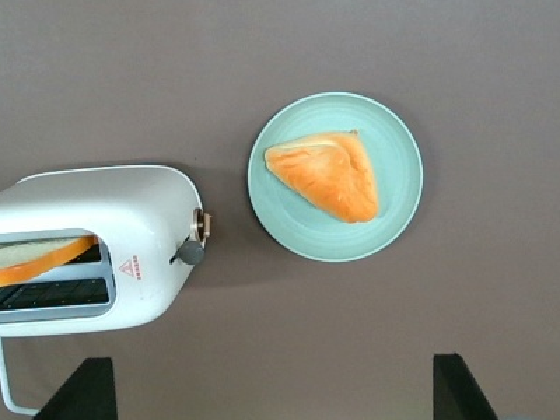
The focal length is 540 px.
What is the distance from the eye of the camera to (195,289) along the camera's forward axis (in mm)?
693

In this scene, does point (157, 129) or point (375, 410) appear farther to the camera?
point (375, 410)

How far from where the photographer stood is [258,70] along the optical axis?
1.990 feet

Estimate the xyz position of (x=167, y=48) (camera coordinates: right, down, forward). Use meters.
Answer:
(-0.127, -0.184, 0.607)

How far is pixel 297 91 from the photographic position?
61.0cm

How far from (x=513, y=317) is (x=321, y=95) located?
36.9 centimetres

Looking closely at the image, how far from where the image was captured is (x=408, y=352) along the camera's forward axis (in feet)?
2.289

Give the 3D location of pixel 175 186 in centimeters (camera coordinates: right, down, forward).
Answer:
(-11.2, -2.6, 59.2)

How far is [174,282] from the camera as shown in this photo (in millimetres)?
536

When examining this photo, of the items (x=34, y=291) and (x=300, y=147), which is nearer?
(x=34, y=291)

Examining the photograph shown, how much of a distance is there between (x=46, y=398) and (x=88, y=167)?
326mm

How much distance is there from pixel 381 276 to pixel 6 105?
1.611 feet

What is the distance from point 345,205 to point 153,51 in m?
0.279

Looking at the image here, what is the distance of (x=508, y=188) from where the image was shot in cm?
62.5

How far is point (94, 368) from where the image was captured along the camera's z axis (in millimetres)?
137

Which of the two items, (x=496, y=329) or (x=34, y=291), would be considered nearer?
(x=34, y=291)

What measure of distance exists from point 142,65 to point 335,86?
0.728 feet

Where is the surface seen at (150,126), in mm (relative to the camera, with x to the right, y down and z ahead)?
(-151, -98, 635)

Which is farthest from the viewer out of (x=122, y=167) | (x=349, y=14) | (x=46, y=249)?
(x=122, y=167)

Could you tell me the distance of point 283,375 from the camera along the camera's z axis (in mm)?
721

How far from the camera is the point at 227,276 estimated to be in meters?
0.685

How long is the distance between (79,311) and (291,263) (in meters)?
0.251

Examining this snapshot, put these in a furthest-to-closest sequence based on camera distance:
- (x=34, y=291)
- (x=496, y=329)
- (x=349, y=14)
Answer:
1. (x=496, y=329)
2. (x=349, y=14)
3. (x=34, y=291)
